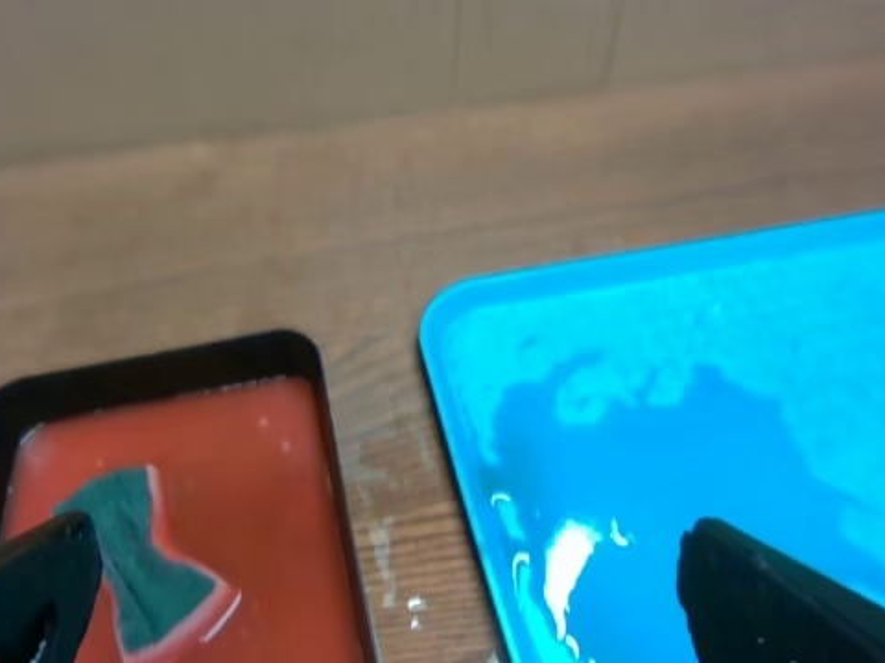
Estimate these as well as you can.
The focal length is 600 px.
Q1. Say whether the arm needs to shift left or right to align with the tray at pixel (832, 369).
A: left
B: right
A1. B

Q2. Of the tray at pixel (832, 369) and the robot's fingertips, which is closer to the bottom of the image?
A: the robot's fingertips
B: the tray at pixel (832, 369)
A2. A

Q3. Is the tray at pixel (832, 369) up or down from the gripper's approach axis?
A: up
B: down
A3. B

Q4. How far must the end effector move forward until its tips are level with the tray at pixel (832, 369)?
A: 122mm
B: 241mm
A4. B

